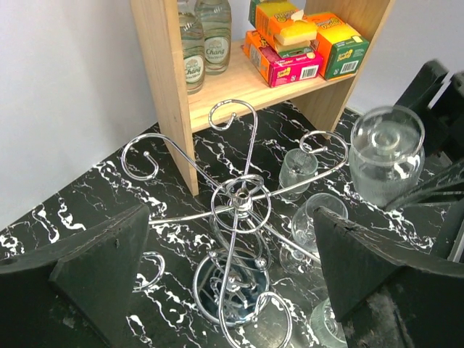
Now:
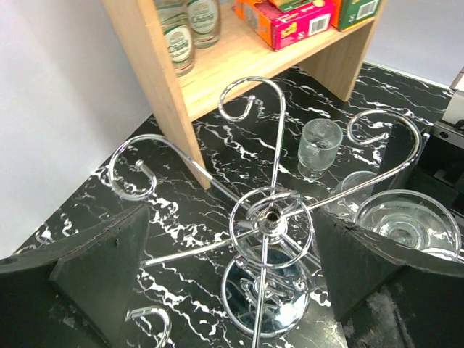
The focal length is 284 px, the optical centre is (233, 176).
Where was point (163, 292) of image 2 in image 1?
[141, 279]
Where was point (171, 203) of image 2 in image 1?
[161, 203]
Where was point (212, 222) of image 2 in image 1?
[194, 225]
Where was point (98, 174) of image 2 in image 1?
[99, 167]
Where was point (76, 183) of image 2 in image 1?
[77, 172]
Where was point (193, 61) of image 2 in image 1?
[201, 84]
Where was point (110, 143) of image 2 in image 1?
[115, 142]
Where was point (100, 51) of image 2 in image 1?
[123, 62]
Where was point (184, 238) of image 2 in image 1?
[167, 235]
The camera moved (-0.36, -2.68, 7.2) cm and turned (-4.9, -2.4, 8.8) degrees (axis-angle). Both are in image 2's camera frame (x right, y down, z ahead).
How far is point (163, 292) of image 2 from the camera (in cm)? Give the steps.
Match in image 1: (141, 279)
Lens distortion: small
With the camera's turn undone = (141, 279) rotated by (4.9, 2.4, -8.8) degrees = (171, 263)
Shift in y = 263 - 292 = -29 px
Pixels from centre = 263 - 176 = 87 px
Depth = (focal length × move down - pixels from centre × move ahead) / shift = (284 × (-2.68) - 87 × 7.2) / (-29) = (-761.12 - 626.4) / (-29) = -1387.52 / (-29) = 47.8 cm
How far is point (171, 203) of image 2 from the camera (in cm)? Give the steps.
Match in image 1: (161, 203)
Lens distortion: small
With the camera's turn undone = (161, 203) rotated by (4.9, 2.4, -8.8) degrees = (177, 188)
Shift in y = 188 - 203 = -15 px
Pixels from centre = 188 - 176 = 12 px
Depth = (focal length × move down - pixels from centre × move ahead) / shift = (284 × (-2.68) - 12 × 7.2) / (-15) = (-761.12 - 86.4) / (-15) = -847.52 / (-15) = 56.5 cm
